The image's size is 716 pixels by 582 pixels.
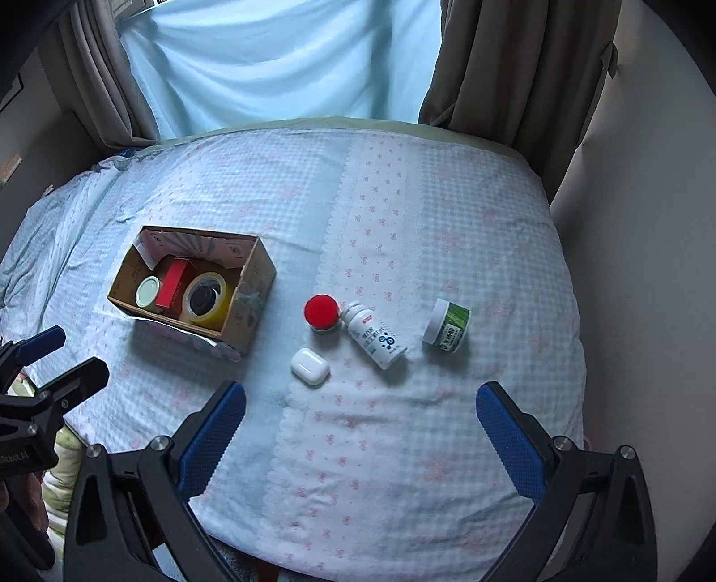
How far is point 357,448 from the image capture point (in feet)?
1.147

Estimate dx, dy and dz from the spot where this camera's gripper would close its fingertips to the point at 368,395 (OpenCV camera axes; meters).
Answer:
(0.013, 0.092, 0.254)

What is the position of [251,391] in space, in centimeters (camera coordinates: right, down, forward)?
(-16.6, 13.2, 39.1)

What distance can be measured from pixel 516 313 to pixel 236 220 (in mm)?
580

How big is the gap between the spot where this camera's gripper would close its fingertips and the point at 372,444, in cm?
27.3

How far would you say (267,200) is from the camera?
547 millimetres

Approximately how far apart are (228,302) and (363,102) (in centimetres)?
86.3

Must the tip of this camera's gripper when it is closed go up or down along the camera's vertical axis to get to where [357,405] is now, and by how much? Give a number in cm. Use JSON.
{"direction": "down", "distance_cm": 10.4}

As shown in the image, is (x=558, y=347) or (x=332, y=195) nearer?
(x=558, y=347)

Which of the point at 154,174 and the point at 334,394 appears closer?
the point at 334,394

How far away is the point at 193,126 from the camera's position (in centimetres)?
91.0

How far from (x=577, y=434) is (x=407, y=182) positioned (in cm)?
60.8

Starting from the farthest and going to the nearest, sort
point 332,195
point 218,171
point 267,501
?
point 218,171, point 332,195, point 267,501

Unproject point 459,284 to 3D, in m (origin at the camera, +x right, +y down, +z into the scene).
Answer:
(0.173, -0.038, 0.447)

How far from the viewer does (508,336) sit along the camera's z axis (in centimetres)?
40.2

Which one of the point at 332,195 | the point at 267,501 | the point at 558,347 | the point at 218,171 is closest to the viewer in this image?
the point at 267,501

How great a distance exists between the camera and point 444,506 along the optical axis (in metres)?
0.299

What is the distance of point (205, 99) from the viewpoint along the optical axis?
30.60 inches

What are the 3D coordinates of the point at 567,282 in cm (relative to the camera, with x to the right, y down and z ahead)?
(43.9, -5.1, 45.2)

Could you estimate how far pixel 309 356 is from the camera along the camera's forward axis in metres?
0.401

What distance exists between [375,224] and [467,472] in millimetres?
453

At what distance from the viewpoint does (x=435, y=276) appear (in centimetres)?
45.6

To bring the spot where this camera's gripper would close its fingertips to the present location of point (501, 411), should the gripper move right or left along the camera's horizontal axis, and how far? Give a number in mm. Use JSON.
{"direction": "right", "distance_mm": 51}

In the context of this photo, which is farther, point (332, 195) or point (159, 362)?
point (332, 195)

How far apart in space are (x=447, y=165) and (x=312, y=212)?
341 mm

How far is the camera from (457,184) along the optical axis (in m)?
0.544

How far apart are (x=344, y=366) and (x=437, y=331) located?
147 mm
